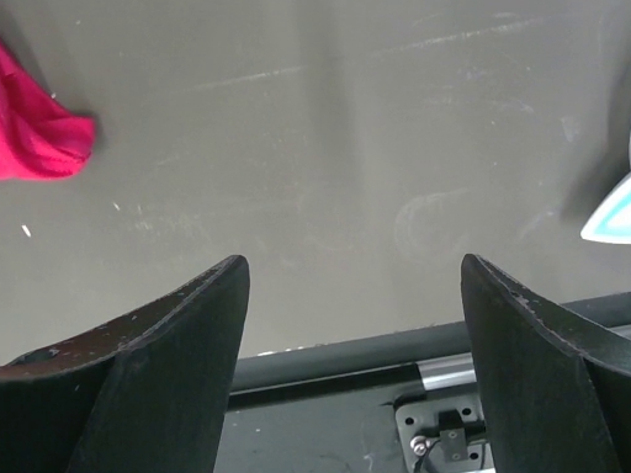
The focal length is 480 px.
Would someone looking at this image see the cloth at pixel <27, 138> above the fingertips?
yes
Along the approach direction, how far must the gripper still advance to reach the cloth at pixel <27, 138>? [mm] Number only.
112
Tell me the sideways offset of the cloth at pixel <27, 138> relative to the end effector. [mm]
left: 180
